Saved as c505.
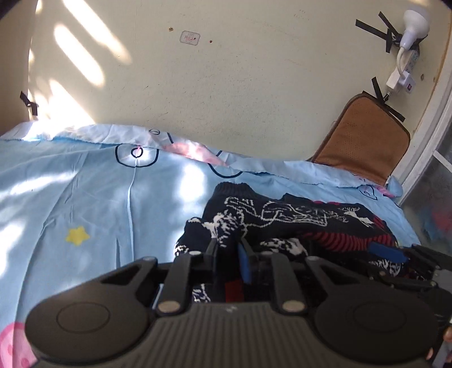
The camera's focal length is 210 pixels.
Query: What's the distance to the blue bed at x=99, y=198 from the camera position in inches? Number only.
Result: 9.1
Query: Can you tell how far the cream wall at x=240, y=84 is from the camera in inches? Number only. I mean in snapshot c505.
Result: 14.9
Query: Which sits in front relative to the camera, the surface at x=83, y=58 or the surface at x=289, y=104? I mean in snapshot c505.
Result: surface at x=83, y=58
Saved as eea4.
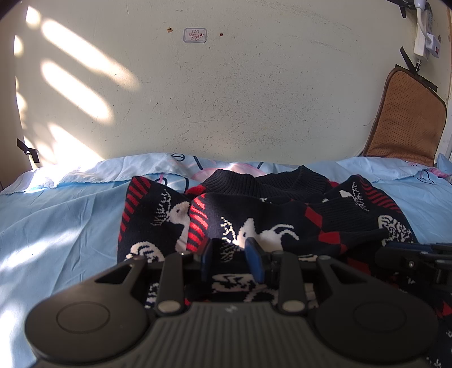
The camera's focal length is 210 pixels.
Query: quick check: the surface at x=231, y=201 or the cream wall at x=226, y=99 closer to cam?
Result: surface at x=231, y=201
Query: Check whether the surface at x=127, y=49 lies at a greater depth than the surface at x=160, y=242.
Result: Yes.
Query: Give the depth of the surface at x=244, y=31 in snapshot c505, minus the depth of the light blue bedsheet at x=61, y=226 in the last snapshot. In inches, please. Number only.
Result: 4.6
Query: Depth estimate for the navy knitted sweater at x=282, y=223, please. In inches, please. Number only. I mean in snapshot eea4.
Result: 7.3
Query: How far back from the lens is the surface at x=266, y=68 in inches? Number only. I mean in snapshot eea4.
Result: 11.6
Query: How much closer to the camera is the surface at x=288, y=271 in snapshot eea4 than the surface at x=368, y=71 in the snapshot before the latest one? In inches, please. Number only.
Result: 11.5
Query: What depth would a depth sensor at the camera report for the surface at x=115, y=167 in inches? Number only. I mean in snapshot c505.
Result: 11.2
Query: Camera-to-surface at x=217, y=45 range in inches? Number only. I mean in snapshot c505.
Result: 12.5
